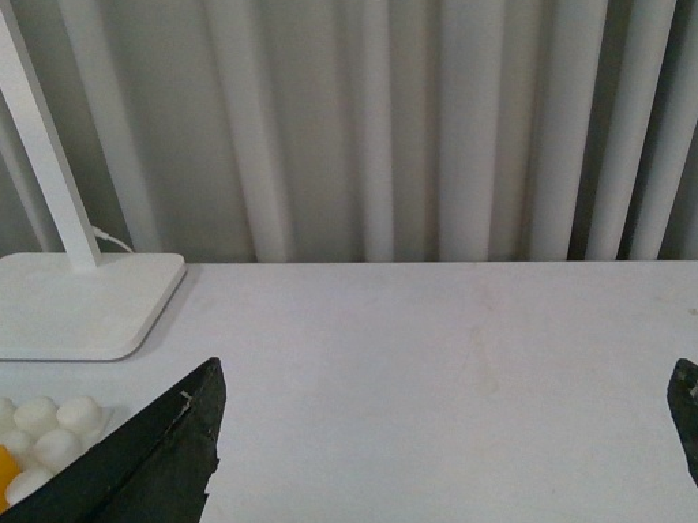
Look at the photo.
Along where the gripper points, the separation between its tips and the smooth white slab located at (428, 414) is 216 mm.
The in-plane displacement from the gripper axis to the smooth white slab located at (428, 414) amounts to 19 mm to the right and 242 mm down.
